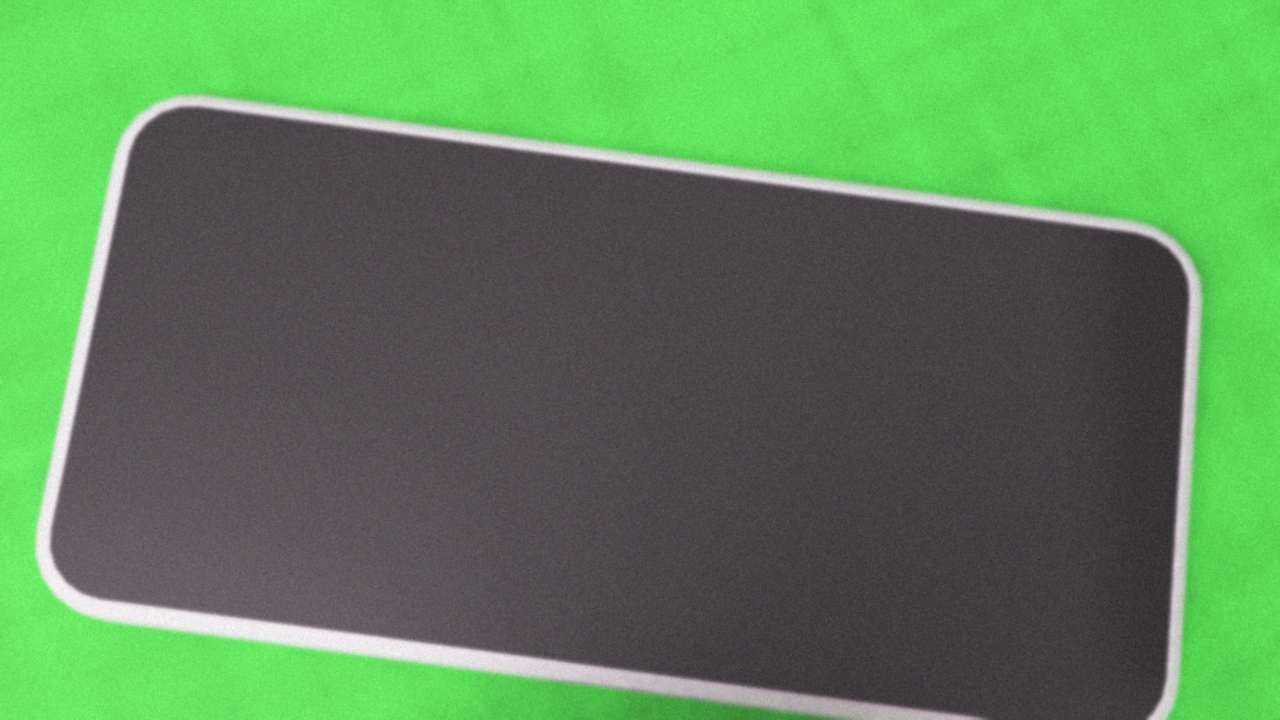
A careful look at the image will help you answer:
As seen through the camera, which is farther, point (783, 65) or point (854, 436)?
point (783, 65)

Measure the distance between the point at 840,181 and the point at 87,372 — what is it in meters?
0.11

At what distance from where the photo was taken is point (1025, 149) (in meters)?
0.29

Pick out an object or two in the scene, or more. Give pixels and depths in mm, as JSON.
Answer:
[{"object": "phone", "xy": [628, 422], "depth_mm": 269}]

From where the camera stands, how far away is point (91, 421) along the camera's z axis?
0.27 m

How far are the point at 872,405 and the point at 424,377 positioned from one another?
2.46 inches

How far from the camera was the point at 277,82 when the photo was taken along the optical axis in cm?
28.8

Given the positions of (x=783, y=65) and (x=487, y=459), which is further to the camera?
(x=783, y=65)

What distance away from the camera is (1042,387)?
272 millimetres

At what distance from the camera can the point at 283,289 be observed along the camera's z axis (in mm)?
272

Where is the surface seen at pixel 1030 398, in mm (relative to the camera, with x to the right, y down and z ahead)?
(55, 5, 272)

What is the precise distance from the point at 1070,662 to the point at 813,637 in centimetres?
3.5

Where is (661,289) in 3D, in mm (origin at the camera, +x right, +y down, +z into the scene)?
(3, -10, 274)

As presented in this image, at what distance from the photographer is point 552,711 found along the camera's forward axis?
267 mm

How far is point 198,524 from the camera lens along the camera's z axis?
0.864 ft

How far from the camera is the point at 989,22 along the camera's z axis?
29.5 cm

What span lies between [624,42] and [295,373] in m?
0.07
